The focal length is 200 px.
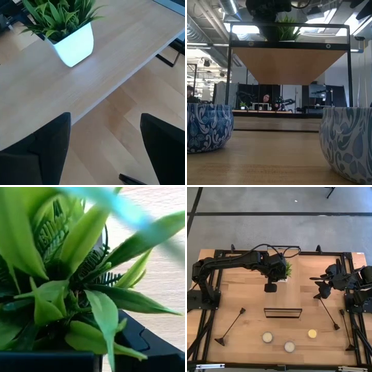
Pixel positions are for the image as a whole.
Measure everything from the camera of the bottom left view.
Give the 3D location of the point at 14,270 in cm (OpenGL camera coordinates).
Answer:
(-3.1, 0.4, -7.7)

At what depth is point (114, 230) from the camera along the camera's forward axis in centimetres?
17.0

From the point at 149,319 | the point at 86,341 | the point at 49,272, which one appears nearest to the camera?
the point at 86,341

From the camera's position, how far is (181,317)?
16.1 centimetres

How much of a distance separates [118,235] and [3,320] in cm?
12.3

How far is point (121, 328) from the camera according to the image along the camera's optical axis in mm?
75

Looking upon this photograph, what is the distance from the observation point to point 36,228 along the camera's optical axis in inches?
3.16

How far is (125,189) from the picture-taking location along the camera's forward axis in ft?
0.566

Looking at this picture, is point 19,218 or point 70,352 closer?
point 70,352

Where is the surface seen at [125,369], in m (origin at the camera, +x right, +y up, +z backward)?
(0.011, -0.031, -0.067)

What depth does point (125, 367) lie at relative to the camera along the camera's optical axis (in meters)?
0.067

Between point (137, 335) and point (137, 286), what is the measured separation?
99 millimetres

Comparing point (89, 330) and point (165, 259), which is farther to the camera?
point (165, 259)

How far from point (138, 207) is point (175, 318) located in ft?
0.322

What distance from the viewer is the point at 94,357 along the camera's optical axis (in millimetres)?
35

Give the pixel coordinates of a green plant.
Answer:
[40,258]

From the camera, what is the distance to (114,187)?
0.563 feet

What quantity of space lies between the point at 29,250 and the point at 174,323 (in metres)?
0.133
